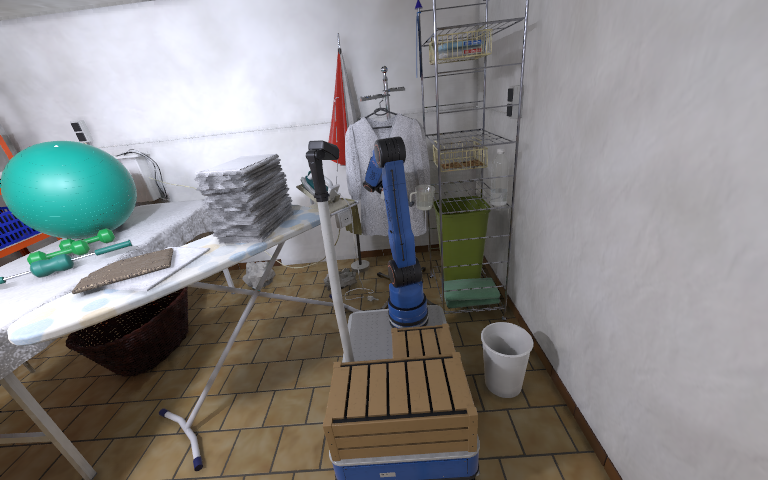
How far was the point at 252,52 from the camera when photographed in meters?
2.29

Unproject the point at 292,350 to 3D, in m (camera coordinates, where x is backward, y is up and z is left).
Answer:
(-1.991, -0.697, 0.577)

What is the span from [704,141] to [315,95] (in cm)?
228.1

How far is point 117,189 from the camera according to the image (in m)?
1.79

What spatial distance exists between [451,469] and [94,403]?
1.99 meters

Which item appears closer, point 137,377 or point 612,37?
point 612,37

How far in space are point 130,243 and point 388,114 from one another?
1.56 m

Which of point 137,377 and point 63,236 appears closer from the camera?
point 63,236

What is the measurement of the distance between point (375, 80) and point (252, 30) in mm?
921

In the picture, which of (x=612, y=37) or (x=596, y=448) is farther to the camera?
(x=596, y=448)

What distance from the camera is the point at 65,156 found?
1.63m

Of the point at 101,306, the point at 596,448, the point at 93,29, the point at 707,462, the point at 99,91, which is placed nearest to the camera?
the point at 707,462

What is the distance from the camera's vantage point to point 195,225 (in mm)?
2184

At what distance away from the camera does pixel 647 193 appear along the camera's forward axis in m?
0.90

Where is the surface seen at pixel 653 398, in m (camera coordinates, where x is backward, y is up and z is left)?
(-0.951, -0.477, -0.811)

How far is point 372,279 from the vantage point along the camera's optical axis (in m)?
2.65

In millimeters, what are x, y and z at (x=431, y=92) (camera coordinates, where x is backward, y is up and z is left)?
(-2407, 1124, -362)

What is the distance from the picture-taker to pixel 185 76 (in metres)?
2.35

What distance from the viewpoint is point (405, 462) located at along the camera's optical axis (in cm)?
109.2

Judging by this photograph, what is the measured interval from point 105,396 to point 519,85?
9.355 feet

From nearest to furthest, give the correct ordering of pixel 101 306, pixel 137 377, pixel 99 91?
1. pixel 101 306
2. pixel 137 377
3. pixel 99 91

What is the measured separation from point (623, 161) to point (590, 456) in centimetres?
115.7

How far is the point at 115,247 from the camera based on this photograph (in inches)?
62.86
